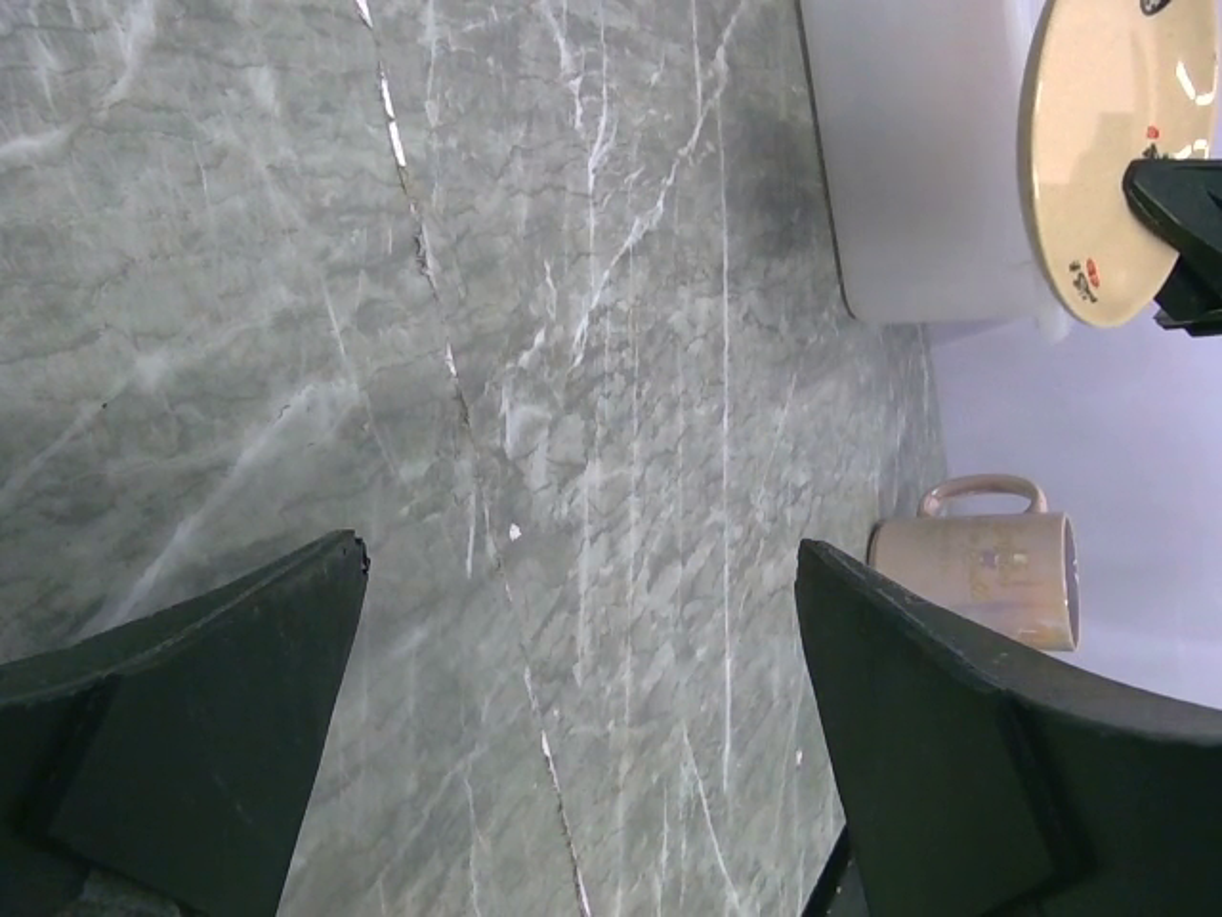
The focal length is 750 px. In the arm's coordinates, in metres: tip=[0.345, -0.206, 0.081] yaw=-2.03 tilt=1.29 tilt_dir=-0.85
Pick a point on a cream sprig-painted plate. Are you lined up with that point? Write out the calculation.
Cream sprig-painted plate: at (1121, 71)
Going straight down, the gripper lands at: (367, 565)
Offset right in the picture ≈ 0.214 m
Offset up in the picture ≈ 0.205 m
Picture right, in the arm's axes = (cos(yaw), sin(yaw)) = (cos(-2.03), sin(-2.03)) = (-0.443, -0.896)
Picture up, in the arm's axes = (-sin(yaw), cos(yaw)) = (0.896, -0.443)
Move = offset right × picture right + offset up × picture up = 0.214 × (-0.443, -0.896) + 0.205 × (0.896, -0.443) = (0.089, -0.283) m
New position = tip + move = (0.345, -0.206) + (0.089, -0.283) = (0.434, -0.489) m
Length of the move = √(0.089² + (-0.283)²) = 0.297 m
Lined up (within 0.02 m)? 0.297 ≥ 0.02, so no
